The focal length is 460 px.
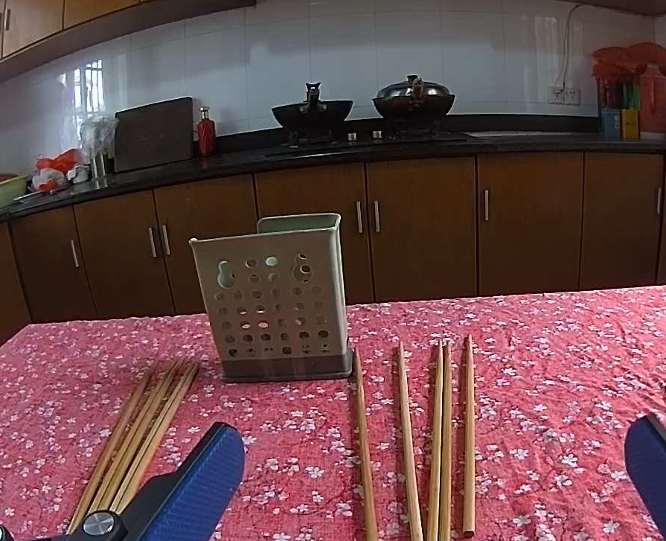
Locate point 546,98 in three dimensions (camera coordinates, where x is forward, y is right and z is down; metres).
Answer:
(1.930, 0.987, -0.850)

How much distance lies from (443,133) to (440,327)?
1501 mm

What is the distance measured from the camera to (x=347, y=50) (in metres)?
1.92

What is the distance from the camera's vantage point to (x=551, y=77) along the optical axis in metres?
1.90

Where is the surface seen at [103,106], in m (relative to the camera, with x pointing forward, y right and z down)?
(2.035, -1.213, -0.824)

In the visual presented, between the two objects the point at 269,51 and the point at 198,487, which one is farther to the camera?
the point at 269,51

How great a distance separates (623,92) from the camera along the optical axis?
175.0 cm

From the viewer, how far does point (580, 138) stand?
1.56m

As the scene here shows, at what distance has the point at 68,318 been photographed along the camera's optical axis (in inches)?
68.10

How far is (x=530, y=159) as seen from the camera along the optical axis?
1.48 meters

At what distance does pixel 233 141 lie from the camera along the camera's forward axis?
202.5 cm

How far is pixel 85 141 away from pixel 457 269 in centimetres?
183.8

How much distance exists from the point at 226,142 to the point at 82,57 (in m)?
1.01

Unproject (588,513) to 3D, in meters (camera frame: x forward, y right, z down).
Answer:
(0.221, 0.150, 0.151)

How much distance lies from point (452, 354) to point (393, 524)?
0.23m

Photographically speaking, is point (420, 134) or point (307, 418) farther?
point (420, 134)

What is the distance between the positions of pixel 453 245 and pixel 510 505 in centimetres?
140.0

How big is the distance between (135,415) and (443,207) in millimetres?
1332

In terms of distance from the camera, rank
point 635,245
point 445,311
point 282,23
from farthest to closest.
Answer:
point 282,23, point 635,245, point 445,311

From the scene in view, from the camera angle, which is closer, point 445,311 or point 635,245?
point 445,311

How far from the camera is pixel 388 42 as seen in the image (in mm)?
1904

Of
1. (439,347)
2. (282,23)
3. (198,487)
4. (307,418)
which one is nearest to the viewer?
(198,487)

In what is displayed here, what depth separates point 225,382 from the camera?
0.44m
